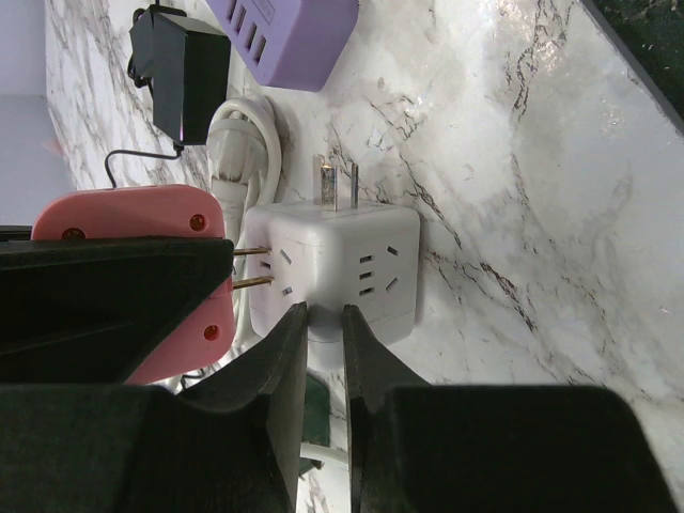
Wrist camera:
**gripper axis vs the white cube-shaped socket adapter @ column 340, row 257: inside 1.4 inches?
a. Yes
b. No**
a

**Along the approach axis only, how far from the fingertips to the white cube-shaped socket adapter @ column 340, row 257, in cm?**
1.2 centimetres

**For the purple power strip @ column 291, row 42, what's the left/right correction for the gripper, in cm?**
Left by 1.6 centimetres

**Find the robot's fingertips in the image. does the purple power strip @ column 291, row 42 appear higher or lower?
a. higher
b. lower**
a

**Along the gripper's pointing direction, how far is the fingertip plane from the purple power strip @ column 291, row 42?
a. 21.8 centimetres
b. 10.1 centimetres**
b

